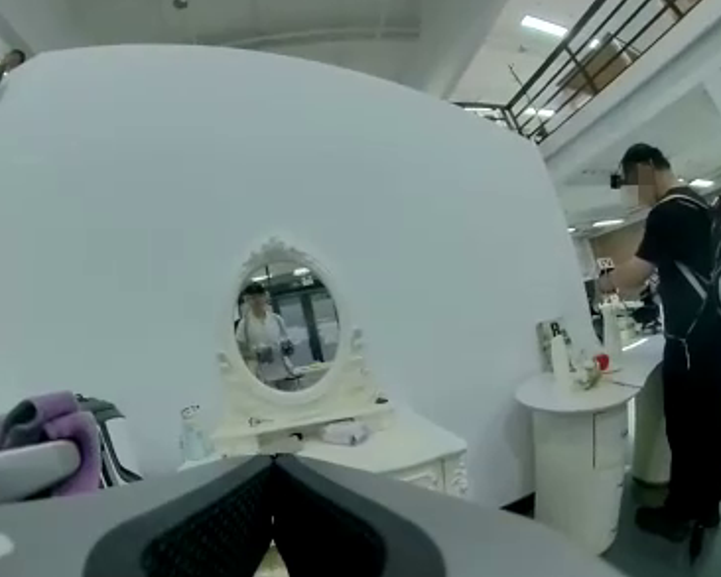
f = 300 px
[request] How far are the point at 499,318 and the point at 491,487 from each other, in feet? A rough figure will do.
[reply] About 3 feet.
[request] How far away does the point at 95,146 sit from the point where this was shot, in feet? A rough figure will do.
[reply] About 4 feet.
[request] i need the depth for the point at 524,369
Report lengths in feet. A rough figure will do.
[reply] About 5 feet.
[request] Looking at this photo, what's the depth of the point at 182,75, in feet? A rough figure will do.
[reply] About 4 feet.
